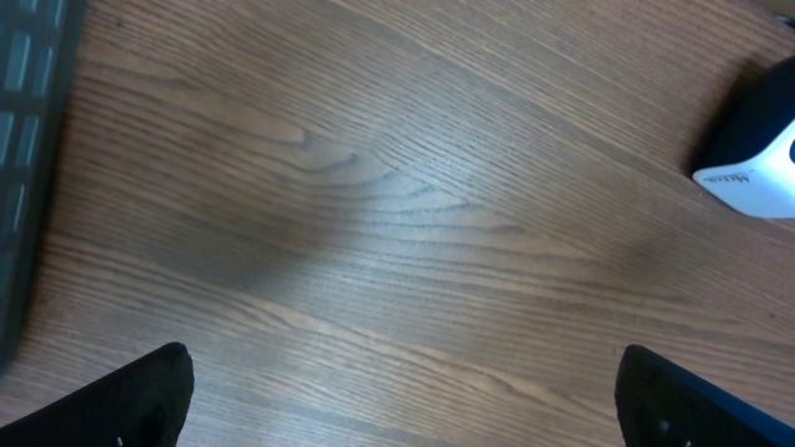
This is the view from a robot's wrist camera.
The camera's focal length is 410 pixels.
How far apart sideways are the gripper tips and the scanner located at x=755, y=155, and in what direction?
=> 26.6 cm right, more or less.
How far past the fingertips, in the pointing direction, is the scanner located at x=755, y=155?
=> 22.0 cm along the approach axis.
